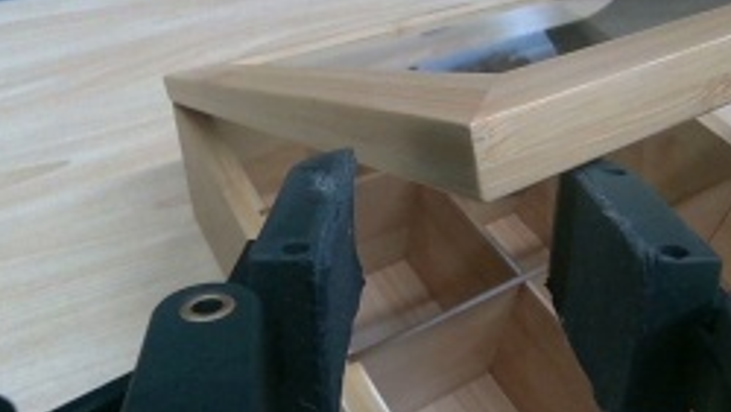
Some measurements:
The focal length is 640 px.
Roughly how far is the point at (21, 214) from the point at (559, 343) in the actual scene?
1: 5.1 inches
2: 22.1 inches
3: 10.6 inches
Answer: 3
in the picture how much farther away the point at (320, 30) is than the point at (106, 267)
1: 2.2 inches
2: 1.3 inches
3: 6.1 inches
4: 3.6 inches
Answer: 3
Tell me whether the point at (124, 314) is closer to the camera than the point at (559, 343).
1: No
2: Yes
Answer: 1
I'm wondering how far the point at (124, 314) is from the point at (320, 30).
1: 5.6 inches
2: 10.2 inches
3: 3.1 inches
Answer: 2
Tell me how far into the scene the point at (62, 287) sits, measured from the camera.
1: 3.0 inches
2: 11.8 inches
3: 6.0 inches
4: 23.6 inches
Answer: 2
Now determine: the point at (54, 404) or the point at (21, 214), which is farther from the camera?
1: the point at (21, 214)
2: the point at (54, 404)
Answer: 1
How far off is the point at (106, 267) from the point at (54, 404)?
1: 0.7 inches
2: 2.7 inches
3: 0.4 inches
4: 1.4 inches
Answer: 2
